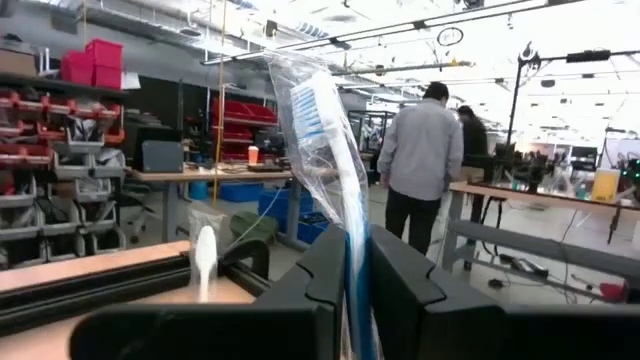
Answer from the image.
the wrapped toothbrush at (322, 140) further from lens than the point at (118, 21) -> No
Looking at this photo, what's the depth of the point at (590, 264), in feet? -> The point at (590, 264) is at a depth of 6.2 ft.
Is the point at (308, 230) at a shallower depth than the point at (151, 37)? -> Yes
